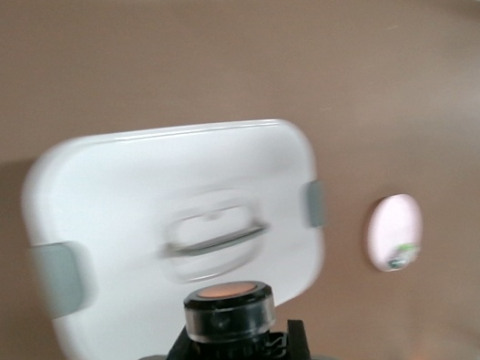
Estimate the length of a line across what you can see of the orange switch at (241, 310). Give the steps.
Actual size ≈ 3.4 cm
Endpoints: (185, 317), (274, 307)
Size in pixels = sqrt((274 - 185)^2 + (317 - 307)^2) = 90 px
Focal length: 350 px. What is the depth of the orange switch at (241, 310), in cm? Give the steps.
Depth = focal length * actual size / size in pixels = 350 * 3.4 / 90 = 13.2 cm
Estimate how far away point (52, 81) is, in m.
0.421
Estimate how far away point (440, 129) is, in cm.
95.4
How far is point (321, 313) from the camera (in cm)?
73.9
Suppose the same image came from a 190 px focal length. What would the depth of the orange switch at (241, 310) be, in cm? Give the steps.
Depth = focal length * actual size / size in pixels = 190 * 3.4 / 90 = 7.2 cm
